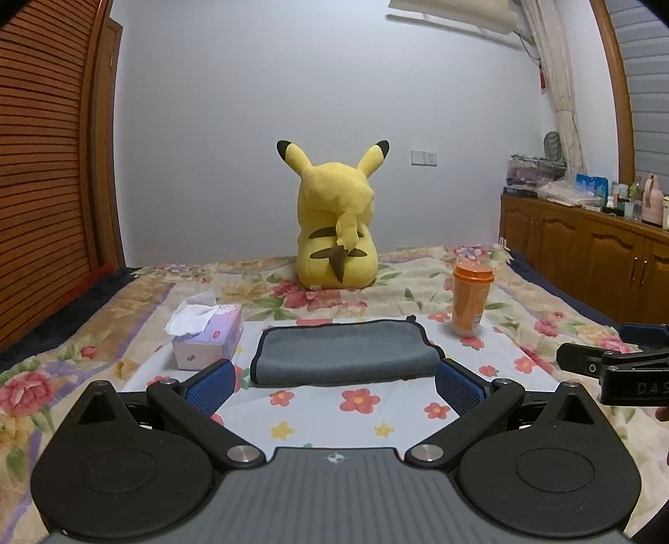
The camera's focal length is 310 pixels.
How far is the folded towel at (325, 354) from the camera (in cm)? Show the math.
True span ~ 29.7 cm
Endpoints: (251, 360), (438, 347)
Apparent span = sqrt((438 - 251)**2 + (360 - 347)**2) = 187 px
Distance = focal length * true span / apparent span = 310 * 29.7 / 187 = 49.2 cm
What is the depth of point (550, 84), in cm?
132.2
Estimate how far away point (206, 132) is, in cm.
155.3
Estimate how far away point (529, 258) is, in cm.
166.1
